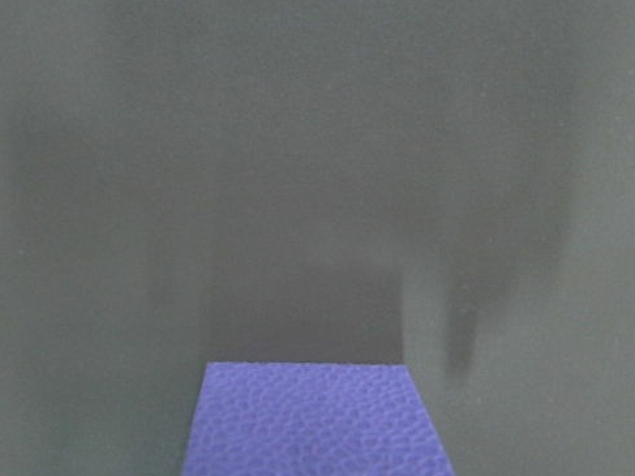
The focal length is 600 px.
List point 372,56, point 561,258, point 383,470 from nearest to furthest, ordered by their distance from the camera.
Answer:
point 383,470 < point 372,56 < point 561,258

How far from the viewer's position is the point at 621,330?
19.4cm

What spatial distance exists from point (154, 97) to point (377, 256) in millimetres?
79

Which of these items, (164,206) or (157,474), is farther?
(157,474)

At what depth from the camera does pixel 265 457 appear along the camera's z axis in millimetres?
141

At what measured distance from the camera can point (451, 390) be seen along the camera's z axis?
0.640ft

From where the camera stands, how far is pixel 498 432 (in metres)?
0.201

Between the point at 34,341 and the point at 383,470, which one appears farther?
the point at 34,341

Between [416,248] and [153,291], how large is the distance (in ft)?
0.261

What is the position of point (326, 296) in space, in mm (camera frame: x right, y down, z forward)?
(3, 18, 183)

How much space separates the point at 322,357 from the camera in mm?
189

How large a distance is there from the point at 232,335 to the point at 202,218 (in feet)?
0.124

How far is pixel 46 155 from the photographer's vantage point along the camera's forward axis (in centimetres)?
16.4

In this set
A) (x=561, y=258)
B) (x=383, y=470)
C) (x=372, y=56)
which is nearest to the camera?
(x=383, y=470)

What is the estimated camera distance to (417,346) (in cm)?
19.0

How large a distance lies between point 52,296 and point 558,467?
171 mm

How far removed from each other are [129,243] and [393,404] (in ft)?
0.286

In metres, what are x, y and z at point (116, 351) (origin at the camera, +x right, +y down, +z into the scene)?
(-0.061, 0.035, 0.182)

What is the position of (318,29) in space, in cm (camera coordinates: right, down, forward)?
(0.0, -5.7, 16.1)

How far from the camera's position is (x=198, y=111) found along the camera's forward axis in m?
0.165

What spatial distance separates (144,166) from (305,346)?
0.239 feet

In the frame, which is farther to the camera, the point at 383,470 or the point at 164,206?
the point at 164,206

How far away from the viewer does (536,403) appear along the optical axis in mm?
199
